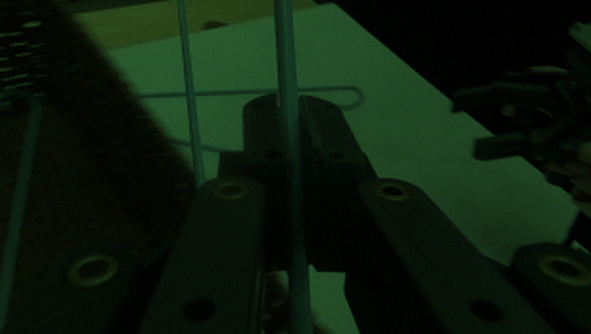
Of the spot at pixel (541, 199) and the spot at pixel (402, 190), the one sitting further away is the spot at pixel (541, 199).
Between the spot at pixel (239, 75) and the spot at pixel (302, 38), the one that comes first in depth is the spot at pixel (239, 75).
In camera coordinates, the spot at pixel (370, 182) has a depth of 0.085 meters.
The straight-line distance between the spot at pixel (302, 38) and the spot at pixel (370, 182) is 0.569 meters.
